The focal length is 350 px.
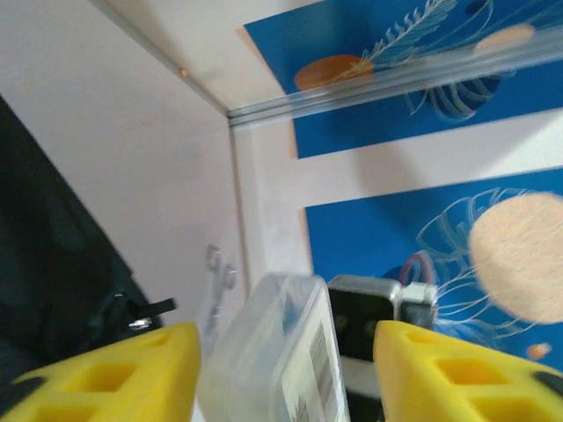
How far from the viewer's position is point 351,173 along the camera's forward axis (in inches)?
29.36

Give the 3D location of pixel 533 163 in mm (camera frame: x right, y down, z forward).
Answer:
(481, -91, 654)

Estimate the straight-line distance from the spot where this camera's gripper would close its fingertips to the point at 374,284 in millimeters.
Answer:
111

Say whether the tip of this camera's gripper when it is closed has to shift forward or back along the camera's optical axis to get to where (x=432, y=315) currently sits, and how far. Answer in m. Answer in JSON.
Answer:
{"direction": "forward", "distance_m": 0.088}

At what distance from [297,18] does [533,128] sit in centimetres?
49.8

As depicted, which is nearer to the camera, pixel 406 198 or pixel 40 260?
pixel 40 260

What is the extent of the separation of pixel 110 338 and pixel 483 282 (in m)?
0.65

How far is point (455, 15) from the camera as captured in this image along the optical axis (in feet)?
1.84

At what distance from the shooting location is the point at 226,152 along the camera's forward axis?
0.71m

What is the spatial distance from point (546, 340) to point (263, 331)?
754mm

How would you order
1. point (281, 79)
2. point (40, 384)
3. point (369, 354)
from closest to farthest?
point (40, 384)
point (369, 354)
point (281, 79)

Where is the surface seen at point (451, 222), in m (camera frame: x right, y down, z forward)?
(0.337, 0.025, 0.684)

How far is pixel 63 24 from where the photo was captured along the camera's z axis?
1.158ft

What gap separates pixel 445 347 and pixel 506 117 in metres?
0.76

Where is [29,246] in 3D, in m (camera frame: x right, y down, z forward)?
(-0.154, 0.022, 0.209)

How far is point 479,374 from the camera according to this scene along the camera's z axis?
0.229 feet

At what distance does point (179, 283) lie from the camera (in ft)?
1.57

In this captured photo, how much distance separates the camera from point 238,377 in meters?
0.07

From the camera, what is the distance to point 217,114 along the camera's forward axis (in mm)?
697

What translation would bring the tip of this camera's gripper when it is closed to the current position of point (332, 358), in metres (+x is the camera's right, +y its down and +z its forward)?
(0.013, 0.007, 0.005)

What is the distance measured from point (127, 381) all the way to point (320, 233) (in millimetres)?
692

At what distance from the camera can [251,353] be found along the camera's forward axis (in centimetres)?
7.5

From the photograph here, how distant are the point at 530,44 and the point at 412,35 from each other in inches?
9.85

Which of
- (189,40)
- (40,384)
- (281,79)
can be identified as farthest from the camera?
(281,79)

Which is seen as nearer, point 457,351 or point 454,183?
point 457,351

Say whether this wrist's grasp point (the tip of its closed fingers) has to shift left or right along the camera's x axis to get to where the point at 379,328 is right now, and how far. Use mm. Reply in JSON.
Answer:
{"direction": "right", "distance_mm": 24}

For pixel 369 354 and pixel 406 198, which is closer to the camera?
pixel 369 354
